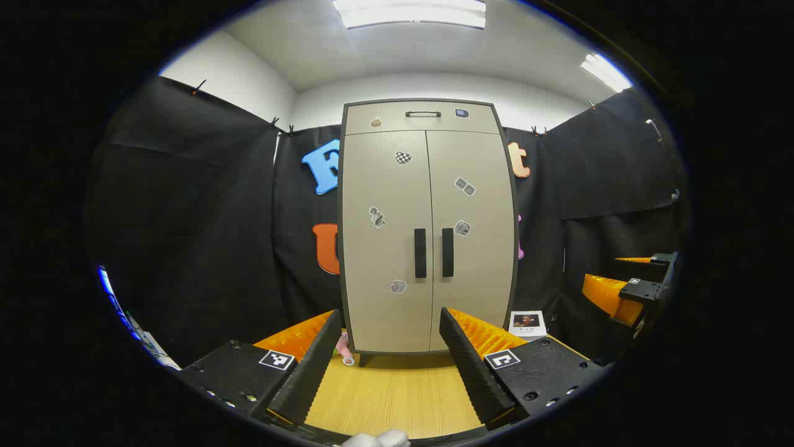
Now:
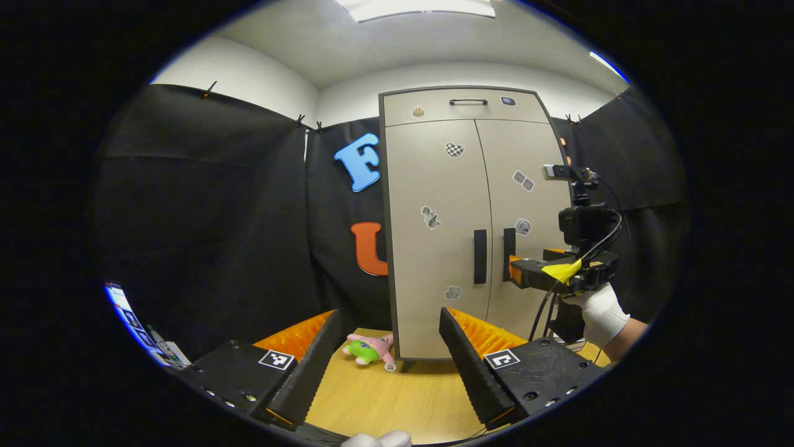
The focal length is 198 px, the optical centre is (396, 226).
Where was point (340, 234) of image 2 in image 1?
[302, 234]
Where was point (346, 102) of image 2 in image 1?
[319, 107]
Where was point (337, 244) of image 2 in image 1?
[299, 243]
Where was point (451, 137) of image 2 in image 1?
[402, 146]
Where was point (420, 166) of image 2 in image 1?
[371, 172]
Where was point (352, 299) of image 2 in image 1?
[311, 295]
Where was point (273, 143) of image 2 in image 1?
[247, 143]
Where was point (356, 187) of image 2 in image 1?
[319, 190]
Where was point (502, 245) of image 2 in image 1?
[441, 244]
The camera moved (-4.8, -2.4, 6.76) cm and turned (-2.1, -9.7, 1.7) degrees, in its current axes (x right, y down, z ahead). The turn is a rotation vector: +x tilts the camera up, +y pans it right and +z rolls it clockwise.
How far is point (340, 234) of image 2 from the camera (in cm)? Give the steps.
In image 1: (302, 234)
Lens distortion: small
Corrected for the turn = (302, 234) rotated by (2.1, 9.7, -1.7) degrees = (341, 229)
Parallax in y = 229 - 234 = -5 px, too small to triangulate
Estimated depth ~ 105.4 cm
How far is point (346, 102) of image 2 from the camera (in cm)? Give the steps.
In image 1: (319, 107)
Lens distortion: too large to triangulate
Estimated depth ~ 150.6 cm
